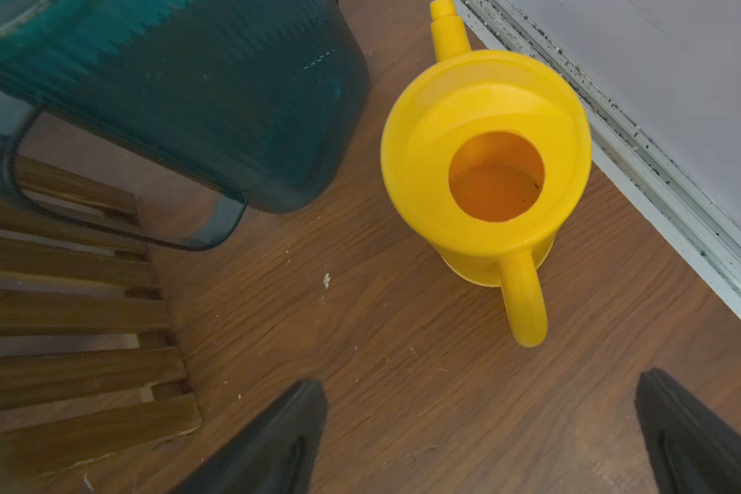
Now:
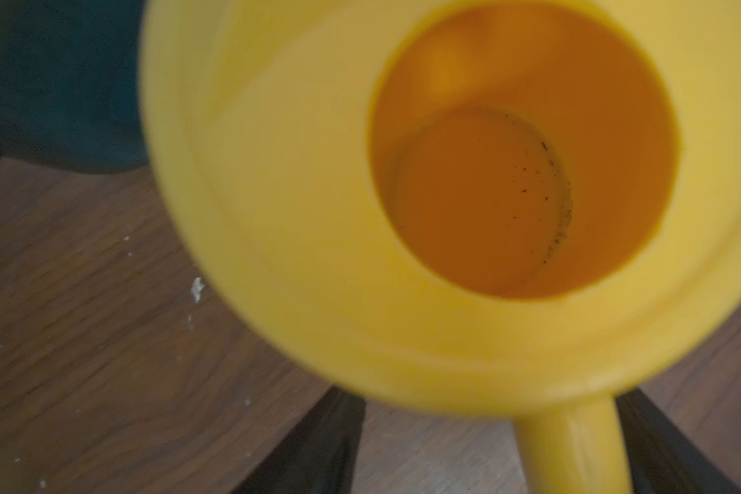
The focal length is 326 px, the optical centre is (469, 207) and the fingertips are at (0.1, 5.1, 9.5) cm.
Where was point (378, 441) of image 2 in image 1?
[434, 374]
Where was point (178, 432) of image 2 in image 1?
[316, 366]
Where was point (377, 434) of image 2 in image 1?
[435, 368]
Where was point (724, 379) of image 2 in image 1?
[664, 334]
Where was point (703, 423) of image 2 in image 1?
[650, 363]
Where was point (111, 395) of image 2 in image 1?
[278, 343]
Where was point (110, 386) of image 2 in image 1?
[277, 338]
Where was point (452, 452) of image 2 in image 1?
[488, 376]
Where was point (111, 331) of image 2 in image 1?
[278, 305]
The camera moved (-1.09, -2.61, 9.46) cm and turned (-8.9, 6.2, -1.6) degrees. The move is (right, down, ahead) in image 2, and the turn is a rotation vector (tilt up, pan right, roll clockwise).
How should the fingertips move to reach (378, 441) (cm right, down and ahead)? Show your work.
Match in image 1: (434, 374)
Lens distortion: small
With the camera's turn undone = (434, 374) rotated by (8.9, -6.2, 1.6) degrees = (397, 315)
Disparity in y = 315 − 441 = -126 px
Pixels from centre = 315 − 207 = 108 px
Depth = (focal length × move down − pixels from centre × move ahead) ÷ disparity = (326 × (-2.61) − 108 × 9.46) ÷ (-126) = (-850.86 − 1021.68) ÷ (-126) = -1872.54 ÷ (-126) = 14.9 cm
Right of the camera ≈ -4.2 cm
Down from the camera ≈ 10.1 cm
Offset = (right, down, depth) − fingertips = (-4.2, 10.1, 14.9) − (0.1, 5.1, 9.5) = (-4.3, 5.0, 5.4) cm
If I closed now, would that point be between the fingertips? no
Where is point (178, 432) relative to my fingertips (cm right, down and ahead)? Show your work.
Match in image 1: (316, 366)
Lens distortion: small
With the camera's turn undone = (316, 366) rotated by (8.9, -6.2, 1.6) degrees = (278, 310)
Disparity in y = 310 − 432 = -122 px
Pixels from centre = 310 − 207 = 103 px
Depth = (focal length × move down − pixels from centre × move ahead) ÷ disparity = (326 × (-2.61) − 103 × 9.46) ÷ (-122) = (-850.86 − 974.38) ÷ (-122) = -1825.24 ÷ (-122) = 15.0 cm
Right of the camera ≈ -13.5 cm
Down from the camera ≈ 9.7 cm
Offset = (right, down, depth) − fingertips = (-13.5, 9.7, 15.0) − (0.1, 5.1, 9.5) = (-13.6, 4.6, 5.5) cm
If I closed now, would that point be between the fingertips? no
